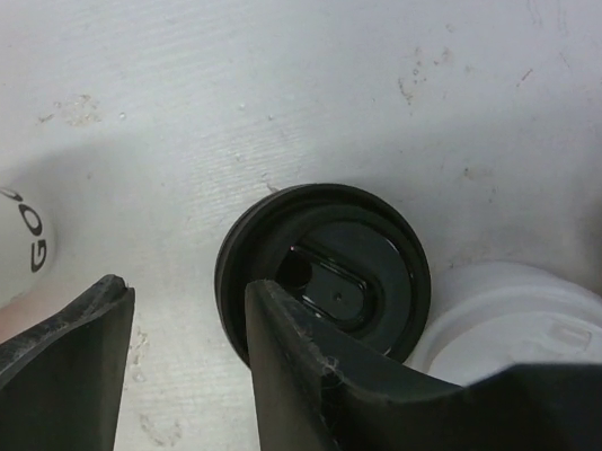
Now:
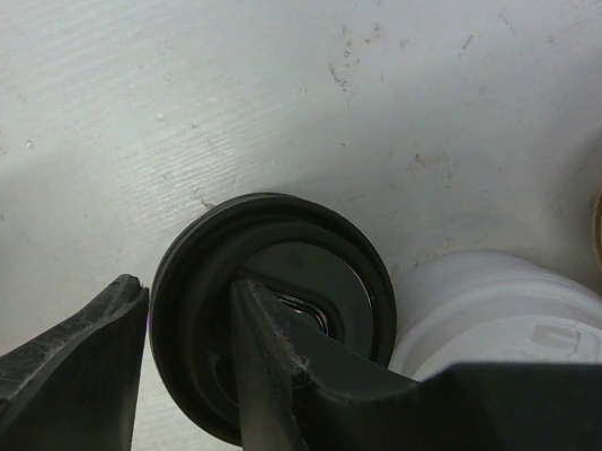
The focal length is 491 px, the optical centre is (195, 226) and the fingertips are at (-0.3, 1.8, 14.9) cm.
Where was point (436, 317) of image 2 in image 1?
[466, 307]
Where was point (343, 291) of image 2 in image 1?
[387, 268]
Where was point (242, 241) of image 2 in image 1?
[306, 218]
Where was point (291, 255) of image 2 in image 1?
[347, 233]
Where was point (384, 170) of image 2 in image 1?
[435, 179]
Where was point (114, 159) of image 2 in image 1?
[195, 138]
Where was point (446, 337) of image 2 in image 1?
[472, 323]
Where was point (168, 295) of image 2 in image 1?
[236, 255]
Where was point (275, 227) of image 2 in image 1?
[336, 208]
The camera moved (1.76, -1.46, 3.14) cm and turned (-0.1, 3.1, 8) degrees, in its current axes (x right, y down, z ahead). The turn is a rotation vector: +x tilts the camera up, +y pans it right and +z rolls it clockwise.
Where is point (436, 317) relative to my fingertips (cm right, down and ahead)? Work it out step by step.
In image 1: (466, 307)
Lens distortion: small
Without the rotation = (466, 307) rotated by (0.1, -3.1, -8) degrees = (441, 268)
Disparity in y = 268 - 317 = -49 px
Pixels from centre = 268 - 226 = 42 px
Depth = (focal length * move down - pixels from centre * move ahead) / disparity = (491 * (-1.46) - 42 * 3.14) / (-49) = (-716.86 - 131.88) / (-49) = -848.74 / (-49) = 17.3 cm
Right of the camera = (x - centre x) * depth / focal length = (436 - 195) * 17.3 / 491 = 8.5 cm
Down from the camera = (y - centre y) * depth / focal length = (317 - 226) * 17.3 / 491 = 3.2 cm
Offset = (right, down, depth) - fingertips = (8.5, 3.2, 17.3) - (-0.3, 1.8, 14.9) = (8.8, 1.4, 2.4) cm
Between the fingers? no
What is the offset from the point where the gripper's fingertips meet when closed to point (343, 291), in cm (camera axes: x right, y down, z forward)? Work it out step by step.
In image 1: (387, 268)
Lens distortion: small
Without the rotation = (387, 268) rotated by (0.1, -3.1, -8) degrees = (361, 242)
Disparity in y = 242 - 291 = -49 px
Pixels from centre = 242 - 226 = 16 px
Depth = (focal length * move down - pixels from centre * move ahead) / disparity = (491 * (-1.46) - 16 * 3.14) / (-49) = (-716.86 - 50.24) / (-49) = -767.1 / (-49) = 15.7 cm
Right of the camera = (x - centre x) * depth / focal length = (343 - 195) * 15.7 / 491 = 4.7 cm
Down from the camera = (y - centre y) * depth / focal length = (291 - 226) * 15.7 / 491 = 2.1 cm
Offset = (right, down, depth) - fingertips = (4.7, 2.1, 15.7) - (-0.3, 1.8, 14.9) = (5.0, 0.3, 0.8) cm
Between the fingers? no
